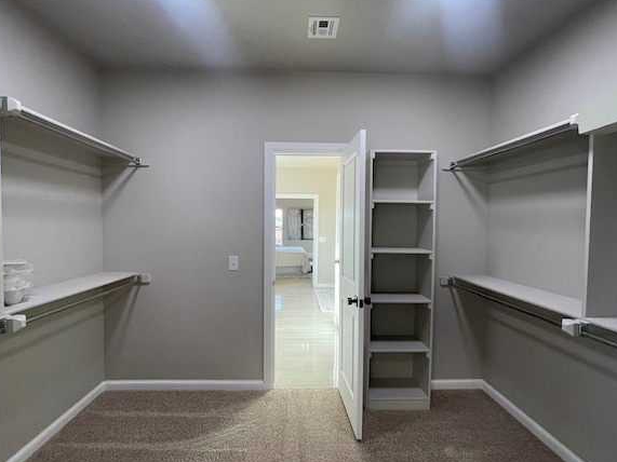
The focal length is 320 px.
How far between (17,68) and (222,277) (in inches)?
72.9

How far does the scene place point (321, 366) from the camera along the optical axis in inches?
128

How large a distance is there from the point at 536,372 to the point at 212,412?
7.61 ft

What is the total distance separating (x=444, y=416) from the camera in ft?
7.88

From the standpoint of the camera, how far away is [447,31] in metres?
2.12

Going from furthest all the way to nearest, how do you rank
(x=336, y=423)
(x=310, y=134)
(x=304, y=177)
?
(x=304, y=177)
(x=310, y=134)
(x=336, y=423)

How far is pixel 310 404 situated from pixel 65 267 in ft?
6.78

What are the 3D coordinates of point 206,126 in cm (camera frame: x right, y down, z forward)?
(-84, -86, 265)

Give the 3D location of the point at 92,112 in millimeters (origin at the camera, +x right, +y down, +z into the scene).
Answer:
(-1709, -934, 2513)

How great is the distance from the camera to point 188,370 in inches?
106

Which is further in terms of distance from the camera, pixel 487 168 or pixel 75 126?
pixel 487 168

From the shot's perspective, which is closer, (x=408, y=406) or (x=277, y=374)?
(x=408, y=406)

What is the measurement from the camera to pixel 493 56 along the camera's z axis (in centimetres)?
244

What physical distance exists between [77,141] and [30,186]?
385mm

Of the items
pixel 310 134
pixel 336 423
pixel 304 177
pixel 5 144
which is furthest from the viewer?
pixel 304 177

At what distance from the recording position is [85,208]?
2.42 meters

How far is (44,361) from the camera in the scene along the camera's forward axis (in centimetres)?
202

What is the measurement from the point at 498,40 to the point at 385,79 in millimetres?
807

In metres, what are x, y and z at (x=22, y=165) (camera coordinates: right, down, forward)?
(-1.68, -0.38, 1.85)

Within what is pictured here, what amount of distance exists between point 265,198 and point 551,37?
2.24 metres

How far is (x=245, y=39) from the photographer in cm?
219

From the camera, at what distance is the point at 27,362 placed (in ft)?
6.19

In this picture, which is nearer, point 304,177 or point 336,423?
point 336,423
